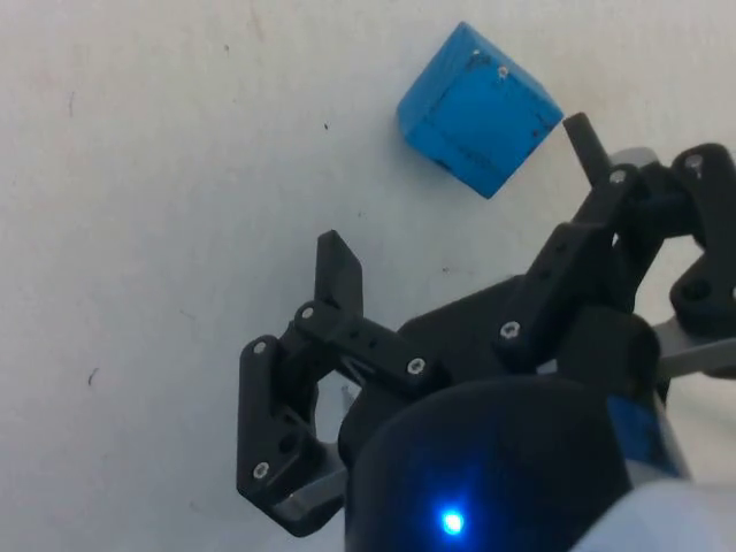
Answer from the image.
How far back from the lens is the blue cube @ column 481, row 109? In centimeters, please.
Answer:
The camera is 29.5 centimeters from the blue cube @ column 481, row 109.
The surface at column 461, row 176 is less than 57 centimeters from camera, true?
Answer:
yes
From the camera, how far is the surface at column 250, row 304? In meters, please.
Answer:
Around 0.406 meters.
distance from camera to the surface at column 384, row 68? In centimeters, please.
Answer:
It's about 33.5 centimeters away.
